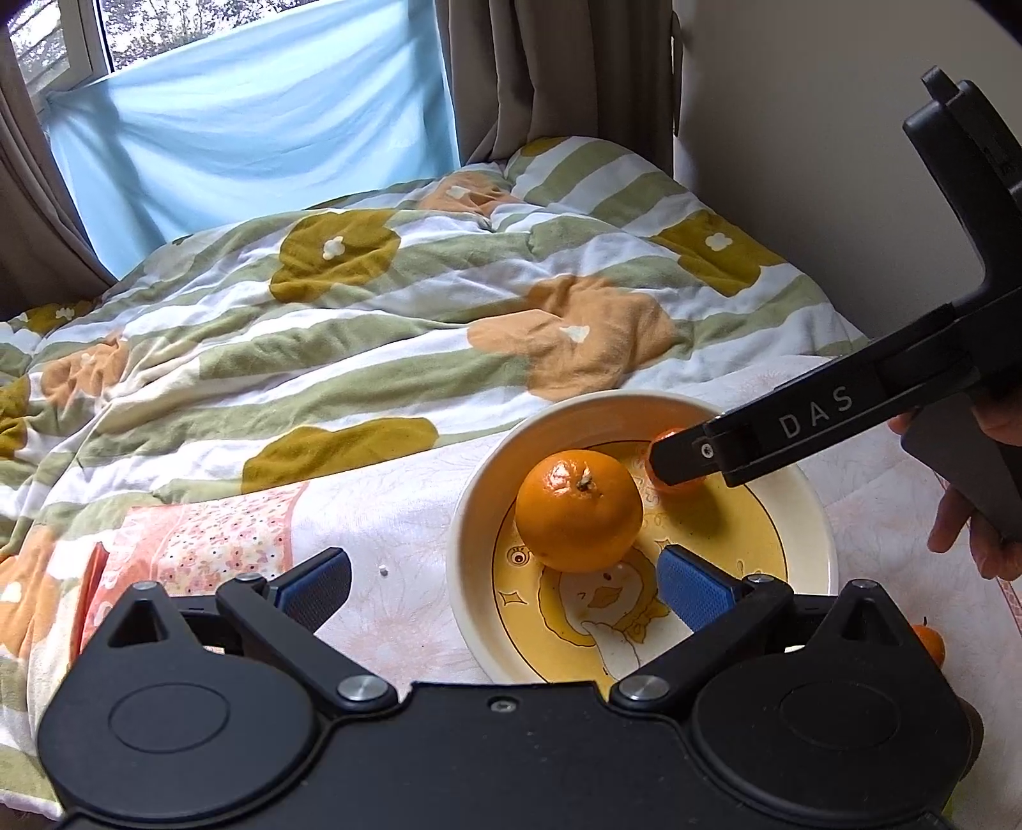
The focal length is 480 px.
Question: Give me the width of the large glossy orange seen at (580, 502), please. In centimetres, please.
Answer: 6.2 centimetres

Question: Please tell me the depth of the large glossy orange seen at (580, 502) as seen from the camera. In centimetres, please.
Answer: 21.1 centimetres

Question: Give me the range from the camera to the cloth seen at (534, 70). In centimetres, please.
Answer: 82.8 centimetres

